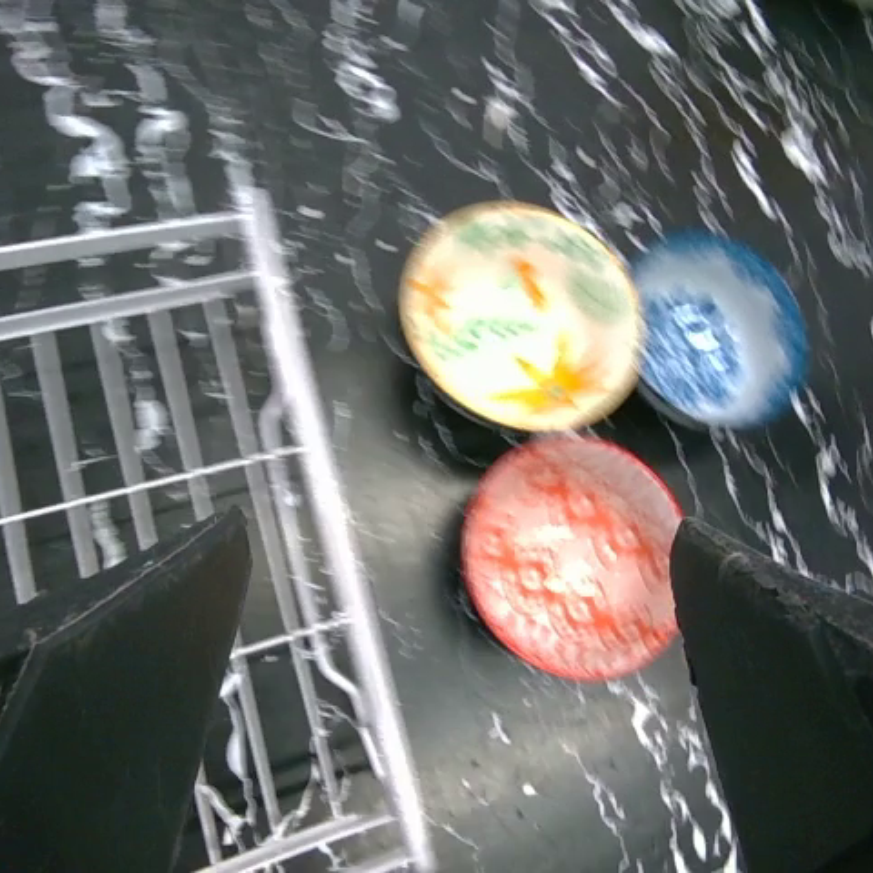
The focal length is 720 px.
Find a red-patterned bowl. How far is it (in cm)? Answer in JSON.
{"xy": [570, 528], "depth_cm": 39.4}
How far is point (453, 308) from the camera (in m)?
0.39
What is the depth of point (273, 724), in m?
0.35
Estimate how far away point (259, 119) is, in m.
0.43
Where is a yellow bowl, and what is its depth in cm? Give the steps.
Pixel: (521, 308)
Opposite edges: (401, 316), (641, 316)
Span in the image = 641 − 401 = 240 px
Real span ≈ 12.4 cm
Distance = focal length × real span ÷ span in the image = 720 × 12.4 ÷ 240 = 37.2 cm
